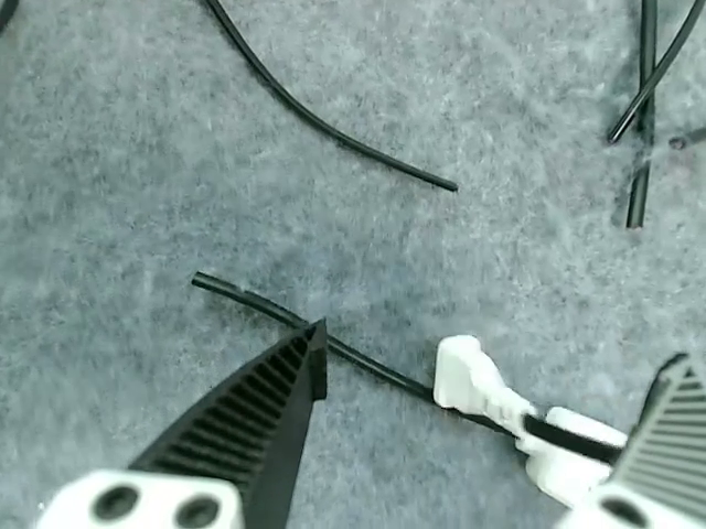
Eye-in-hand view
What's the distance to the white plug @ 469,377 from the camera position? I'd estimate 0.17 meters.
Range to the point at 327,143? That's 0.19 meters.
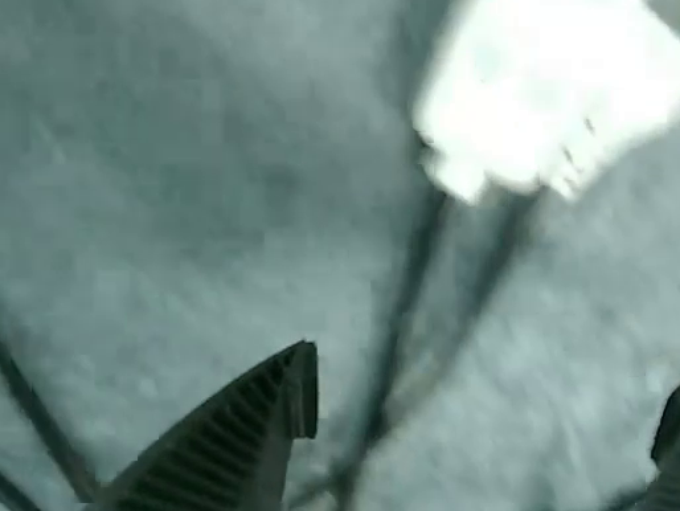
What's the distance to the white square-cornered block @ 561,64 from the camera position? I'd estimate 0.12 meters.
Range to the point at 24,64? That's 0.15 meters.
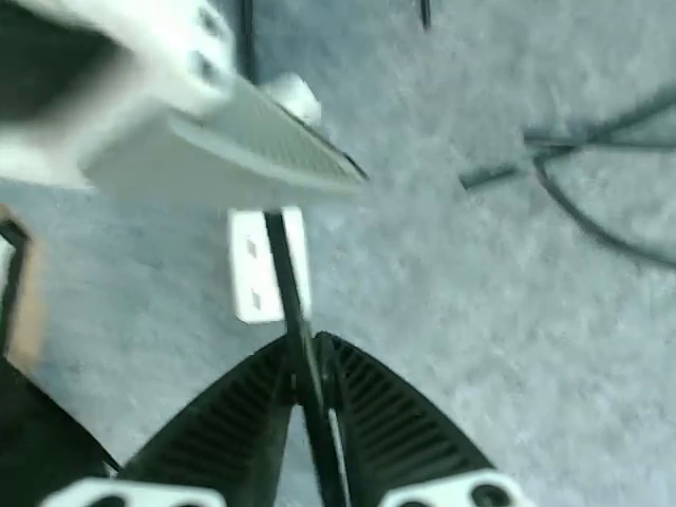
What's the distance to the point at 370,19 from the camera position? I'd estimate 0.19 meters.
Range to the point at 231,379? That's 0.11 meters.
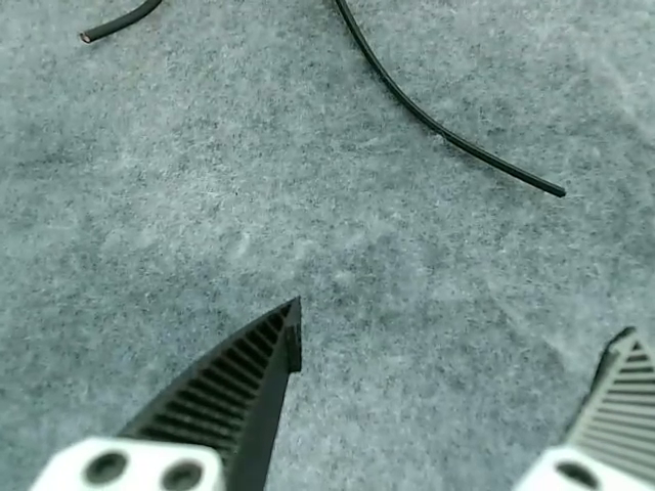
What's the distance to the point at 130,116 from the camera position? I'd estimate 0.20 meters.
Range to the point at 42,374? That's 0.18 meters.
